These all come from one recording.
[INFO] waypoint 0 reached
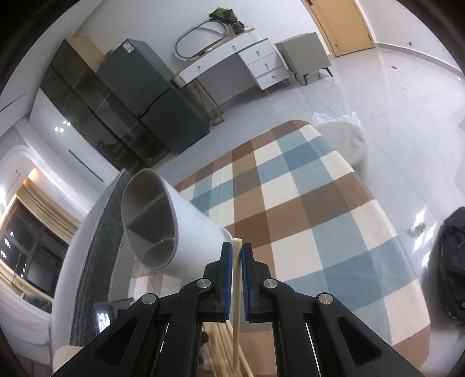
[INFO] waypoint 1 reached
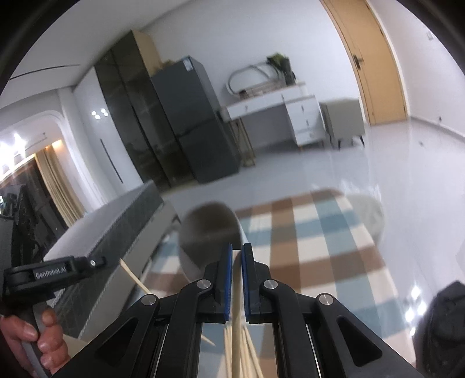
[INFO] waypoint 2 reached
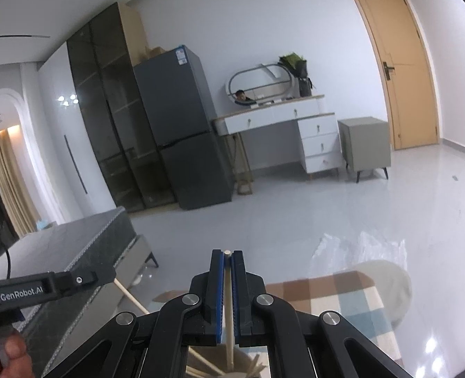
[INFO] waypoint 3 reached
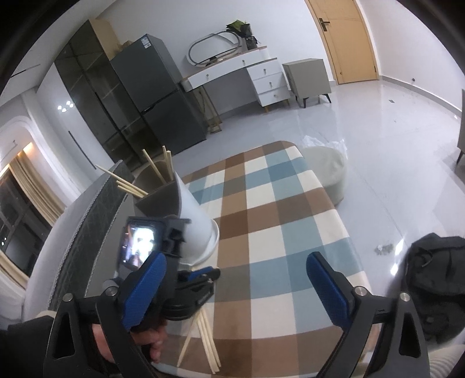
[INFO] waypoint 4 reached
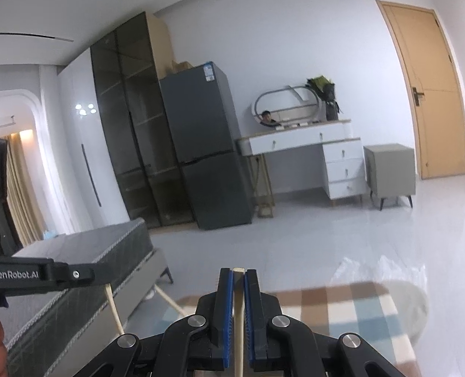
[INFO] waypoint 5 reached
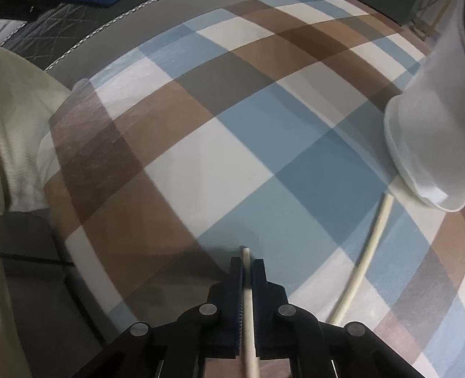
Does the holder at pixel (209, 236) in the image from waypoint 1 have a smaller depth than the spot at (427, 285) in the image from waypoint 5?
no
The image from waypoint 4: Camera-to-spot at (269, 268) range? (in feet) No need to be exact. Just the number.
4
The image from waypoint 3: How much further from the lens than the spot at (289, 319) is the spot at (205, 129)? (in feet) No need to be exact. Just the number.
6
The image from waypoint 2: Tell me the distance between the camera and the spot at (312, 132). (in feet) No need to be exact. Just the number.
5
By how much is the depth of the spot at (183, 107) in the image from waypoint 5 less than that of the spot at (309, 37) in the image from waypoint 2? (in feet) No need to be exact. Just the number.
5
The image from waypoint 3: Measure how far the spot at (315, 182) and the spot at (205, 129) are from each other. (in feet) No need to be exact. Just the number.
6
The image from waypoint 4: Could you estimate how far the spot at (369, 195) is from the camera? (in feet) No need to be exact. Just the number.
6
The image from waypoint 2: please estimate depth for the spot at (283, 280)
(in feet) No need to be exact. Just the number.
3
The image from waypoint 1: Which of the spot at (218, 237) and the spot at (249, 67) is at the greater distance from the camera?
spot at (249, 67)
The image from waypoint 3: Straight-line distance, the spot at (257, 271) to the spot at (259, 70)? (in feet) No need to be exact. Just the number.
6
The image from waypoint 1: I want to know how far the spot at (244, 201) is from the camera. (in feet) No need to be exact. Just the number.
5
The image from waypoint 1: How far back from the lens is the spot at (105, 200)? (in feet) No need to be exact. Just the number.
7
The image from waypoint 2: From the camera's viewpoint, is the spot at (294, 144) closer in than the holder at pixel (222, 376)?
no
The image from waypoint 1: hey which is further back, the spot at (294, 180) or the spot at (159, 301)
spot at (294, 180)
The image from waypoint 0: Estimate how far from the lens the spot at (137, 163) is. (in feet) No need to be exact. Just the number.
7
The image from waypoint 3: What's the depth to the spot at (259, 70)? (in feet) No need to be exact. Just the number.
5
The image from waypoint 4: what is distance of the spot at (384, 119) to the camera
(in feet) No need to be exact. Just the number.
6
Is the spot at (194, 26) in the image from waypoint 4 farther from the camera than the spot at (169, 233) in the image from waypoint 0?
yes
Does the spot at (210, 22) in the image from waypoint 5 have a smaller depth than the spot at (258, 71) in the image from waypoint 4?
yes
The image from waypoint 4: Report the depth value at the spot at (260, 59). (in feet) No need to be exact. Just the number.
7
